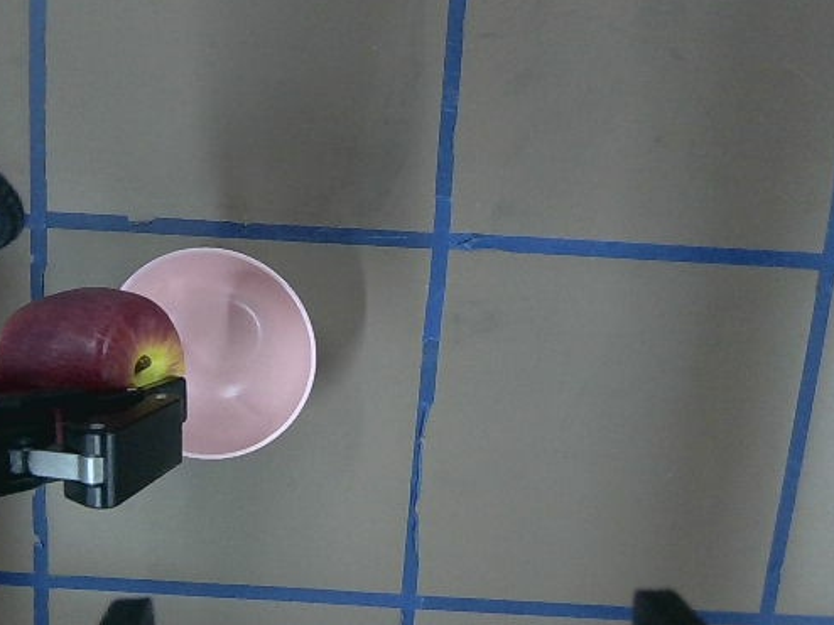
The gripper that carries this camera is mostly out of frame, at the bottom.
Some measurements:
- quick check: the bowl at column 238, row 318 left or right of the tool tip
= left
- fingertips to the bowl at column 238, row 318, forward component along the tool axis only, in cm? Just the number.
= 33.0
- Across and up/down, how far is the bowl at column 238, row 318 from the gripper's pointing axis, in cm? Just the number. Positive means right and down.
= -7.2, -3.1
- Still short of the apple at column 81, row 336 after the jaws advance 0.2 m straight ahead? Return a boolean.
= false
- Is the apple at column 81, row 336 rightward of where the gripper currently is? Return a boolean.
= false
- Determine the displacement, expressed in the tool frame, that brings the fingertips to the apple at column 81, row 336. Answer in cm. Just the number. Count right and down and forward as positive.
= -10.5, -4.2, 13.2
